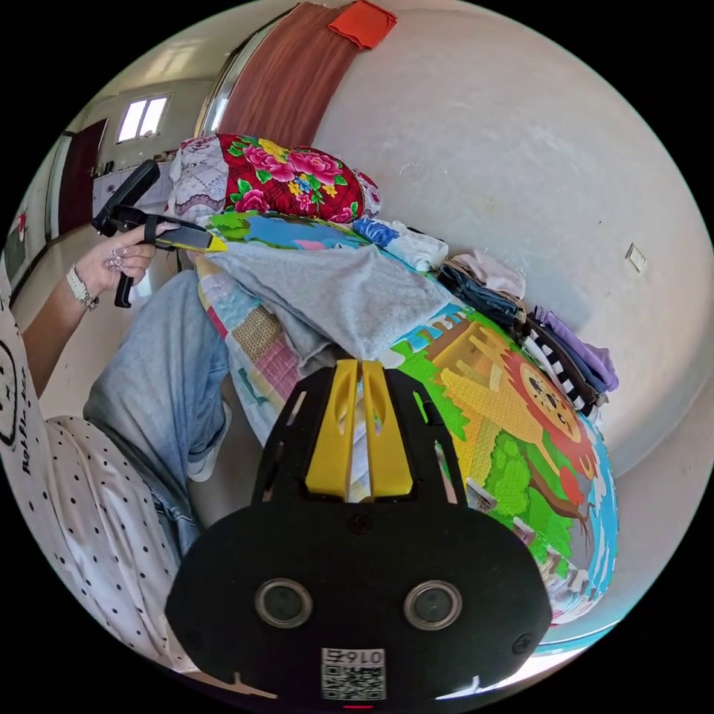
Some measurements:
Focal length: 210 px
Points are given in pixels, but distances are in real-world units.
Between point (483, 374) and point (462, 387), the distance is 0.090 meters.
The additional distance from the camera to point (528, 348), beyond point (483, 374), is 0.234 meters.
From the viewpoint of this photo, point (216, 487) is 0.519 meters away.
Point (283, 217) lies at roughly 0.606 meters from the camera.
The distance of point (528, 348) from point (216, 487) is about 1.137 meters.
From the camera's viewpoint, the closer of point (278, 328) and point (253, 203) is point (278, 328).
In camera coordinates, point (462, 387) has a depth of 0.282 meters.
